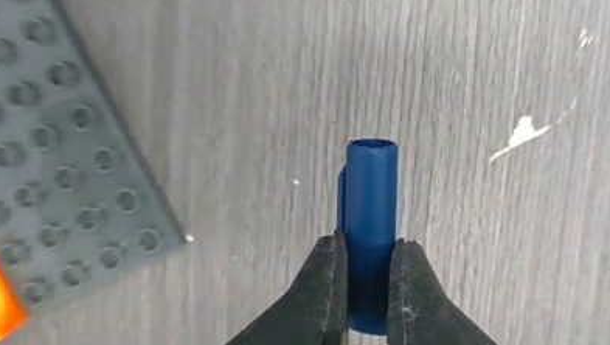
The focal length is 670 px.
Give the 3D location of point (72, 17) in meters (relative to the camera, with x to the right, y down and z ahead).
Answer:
(-0.081, -0.054, 0.245)

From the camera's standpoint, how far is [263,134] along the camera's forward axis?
0.805 ft

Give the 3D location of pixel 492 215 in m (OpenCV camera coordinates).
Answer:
(0.069, 0.016, 0.241)

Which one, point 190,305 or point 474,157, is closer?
point 474,157

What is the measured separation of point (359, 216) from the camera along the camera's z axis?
13.8 cm

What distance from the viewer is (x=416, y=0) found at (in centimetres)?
22.9

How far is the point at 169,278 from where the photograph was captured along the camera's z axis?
0.261 meters

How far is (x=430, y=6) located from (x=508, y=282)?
0.105 m

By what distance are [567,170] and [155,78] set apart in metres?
0.151

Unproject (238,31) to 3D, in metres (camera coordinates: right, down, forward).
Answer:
(-0.023, -0.049, 0.239)

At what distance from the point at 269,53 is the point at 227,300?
0.094 meters

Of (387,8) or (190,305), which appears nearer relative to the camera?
(387,8)

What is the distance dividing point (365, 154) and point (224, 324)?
14.6 centimetres

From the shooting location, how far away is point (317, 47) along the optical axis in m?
0.237

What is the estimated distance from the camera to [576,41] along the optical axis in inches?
8.85

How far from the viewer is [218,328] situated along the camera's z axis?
0.263m

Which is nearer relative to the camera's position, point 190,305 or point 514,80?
point 514,80

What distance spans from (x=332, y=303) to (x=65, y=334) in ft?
0.638

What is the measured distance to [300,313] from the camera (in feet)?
0.334

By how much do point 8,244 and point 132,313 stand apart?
2.00 inches

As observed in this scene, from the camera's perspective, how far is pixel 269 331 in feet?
0.311
